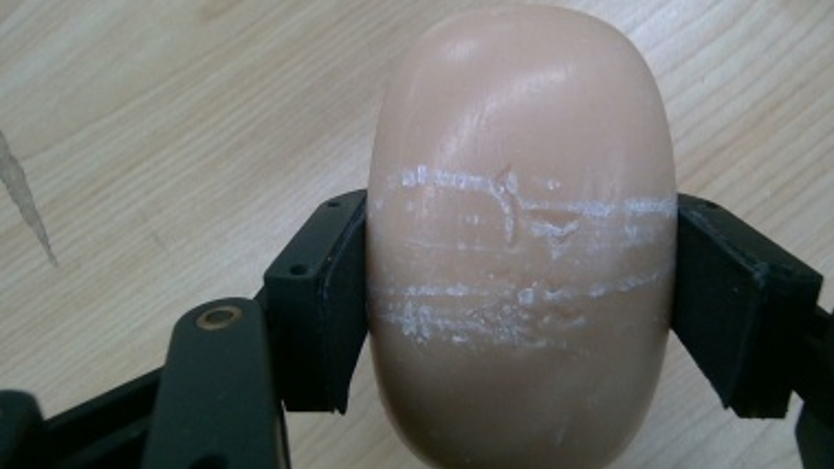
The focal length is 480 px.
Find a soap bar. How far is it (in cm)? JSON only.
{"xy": [522, 203], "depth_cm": 6.9}
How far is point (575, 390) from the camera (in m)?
0.072
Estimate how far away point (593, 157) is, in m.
0.070
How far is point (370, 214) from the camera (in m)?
0.078
